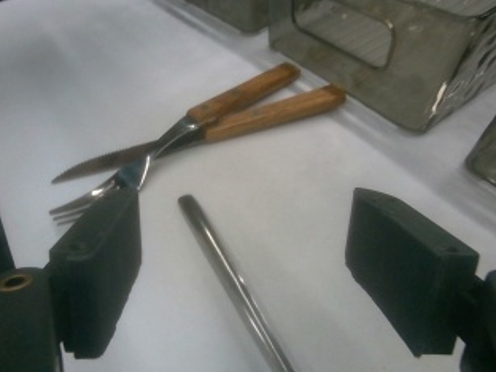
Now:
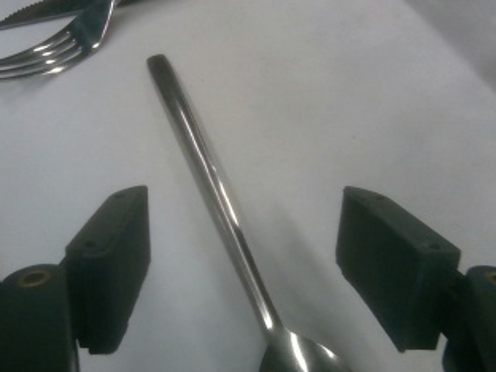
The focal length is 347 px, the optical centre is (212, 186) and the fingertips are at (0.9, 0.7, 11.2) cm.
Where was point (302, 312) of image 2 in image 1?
out of view
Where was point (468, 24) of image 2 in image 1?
[418, 158]
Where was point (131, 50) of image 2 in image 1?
[165, 192]
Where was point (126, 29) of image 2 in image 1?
[160, 177]
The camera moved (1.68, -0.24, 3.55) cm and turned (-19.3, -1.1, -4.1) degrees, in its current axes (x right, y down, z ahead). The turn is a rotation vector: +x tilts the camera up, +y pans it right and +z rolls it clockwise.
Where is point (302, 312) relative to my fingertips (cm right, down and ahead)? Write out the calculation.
Same point in image 1: out of view, so can't triangulate
Estimated depth ≈ 12.4 cm
Right of the camera = (x - centre x) * depth / focal length = (302 - 212) * 12.4 / 347 = 3.2 cm
Down from the camera = (y - centre y) * depth / focal length = (312 - 186) * 12.4 / 347 = 4.5 cm
Offset = (right, down, depth) - fingertips = (3.2, 4.5, 12.4) - (0.9, 0.7, 11.2) = (2.3, 3.8, 1.2) cm
Between the fingers? no
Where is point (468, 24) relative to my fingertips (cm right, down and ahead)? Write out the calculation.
Same point in image 1: (418, 158)
Lens distortion: small, but there's too little parallax to triangulate reliably
Estimated depth ≈ 15.6 cm
Right of the camera = (x - centre x) * depth / focal length = (468 - 212) * 15.6 / 347 = 11.5 cm
Down from the camera = (y - centre y) * depth / focal length = (24 - 186) * 15.6 / 347 = -7.3 cm
Offset = (right, down, depth) - fingertips = (11.5, -7.3, 15.6) - (0.9, 0.7, 11.2) = (10.6, -8.0, 4.4) cm
Between the fingers? no
